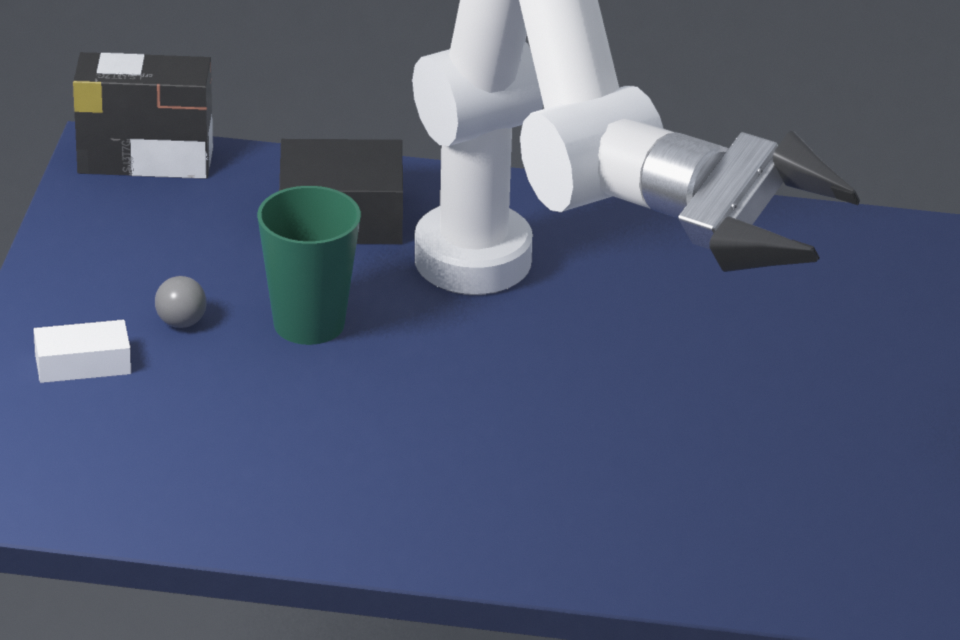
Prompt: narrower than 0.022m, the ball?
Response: No.

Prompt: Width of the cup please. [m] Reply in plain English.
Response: It's about 0.07m across.

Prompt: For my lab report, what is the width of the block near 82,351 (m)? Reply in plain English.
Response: Something like 0.05m.

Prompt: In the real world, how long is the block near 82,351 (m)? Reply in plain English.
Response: Around 0.07m, longest side.

